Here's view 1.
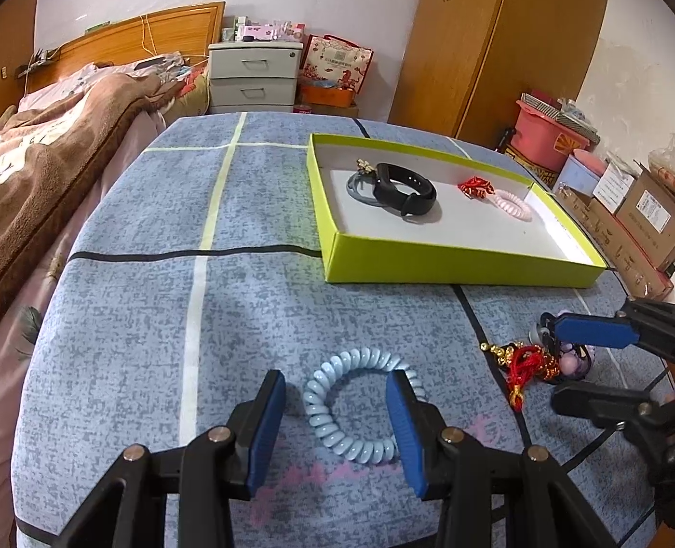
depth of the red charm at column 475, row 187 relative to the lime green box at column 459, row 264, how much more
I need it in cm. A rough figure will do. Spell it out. eleven centimetres
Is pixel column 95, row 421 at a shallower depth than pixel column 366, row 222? yes
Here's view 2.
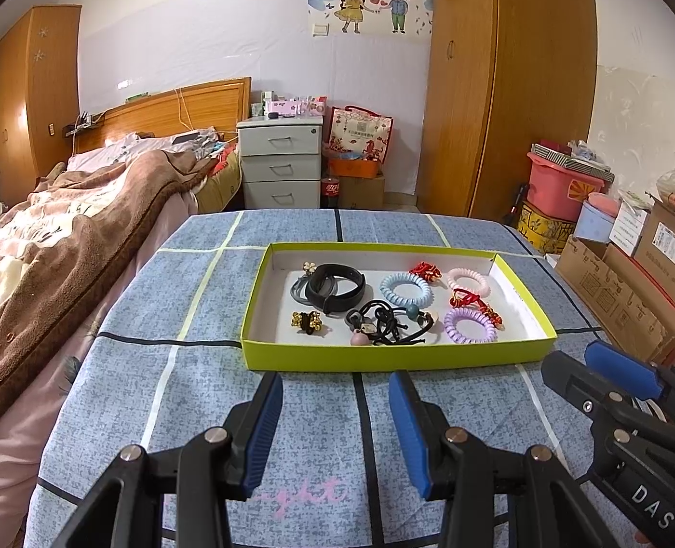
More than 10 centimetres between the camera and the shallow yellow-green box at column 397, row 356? yes
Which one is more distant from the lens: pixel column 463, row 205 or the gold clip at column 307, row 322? pixel column 463, row 205
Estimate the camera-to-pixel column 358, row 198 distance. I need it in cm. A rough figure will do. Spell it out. one hundred sixty-eight centimetres
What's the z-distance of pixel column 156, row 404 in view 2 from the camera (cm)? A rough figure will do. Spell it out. eighteen centimetres
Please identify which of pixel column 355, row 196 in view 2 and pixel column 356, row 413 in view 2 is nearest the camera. pixel column 356, row 413 in view 2
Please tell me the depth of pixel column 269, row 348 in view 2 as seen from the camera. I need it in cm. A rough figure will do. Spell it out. twenty centimetres
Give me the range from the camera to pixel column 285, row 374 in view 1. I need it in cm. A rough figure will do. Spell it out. twelve centimetres
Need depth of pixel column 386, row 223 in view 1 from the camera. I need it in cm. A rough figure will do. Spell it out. twenty-one centimetres
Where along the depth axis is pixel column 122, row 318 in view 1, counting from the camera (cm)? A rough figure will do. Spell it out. twelve centimetres
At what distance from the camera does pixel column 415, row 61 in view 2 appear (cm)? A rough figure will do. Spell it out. one hundred forty-one centimetres
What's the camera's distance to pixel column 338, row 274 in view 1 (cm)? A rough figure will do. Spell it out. sixteen centimetres
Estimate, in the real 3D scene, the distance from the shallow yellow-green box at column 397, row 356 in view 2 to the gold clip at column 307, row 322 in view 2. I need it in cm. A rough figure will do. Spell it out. eight centimetres
